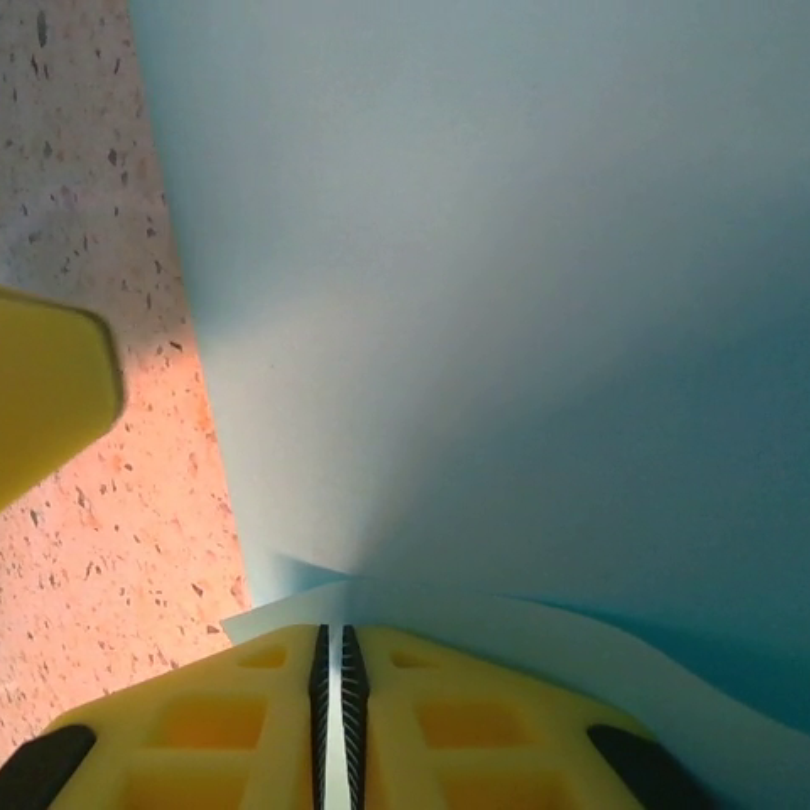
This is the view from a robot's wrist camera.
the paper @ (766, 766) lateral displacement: 3.8 cm right.
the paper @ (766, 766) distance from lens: 5.9 cm.
